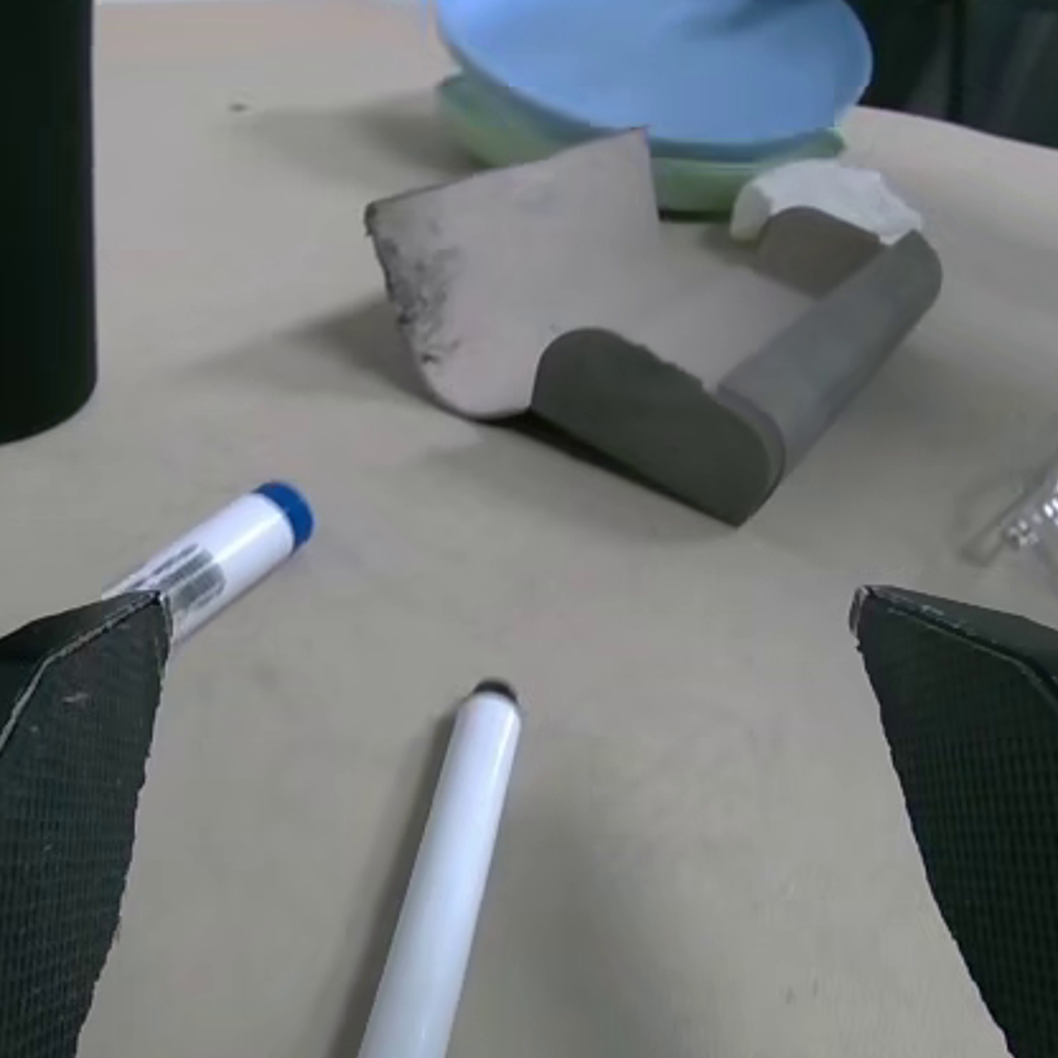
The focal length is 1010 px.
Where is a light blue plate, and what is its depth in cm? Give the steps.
Pixel: (616, 26)
Edges: (446, 41), (865, 41)
Size in pixels = 865 - 446 = 419 px
Physical size ≈ 16.9 cm
Distance = focal length · physical size / size in pixels = 1010 · 16.9 / 419 = 40.7 cm
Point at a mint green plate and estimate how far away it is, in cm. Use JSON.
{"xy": [487, 125], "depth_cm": 38.0}
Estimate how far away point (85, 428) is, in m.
0.216
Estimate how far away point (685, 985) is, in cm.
12.2
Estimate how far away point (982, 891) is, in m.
0.076
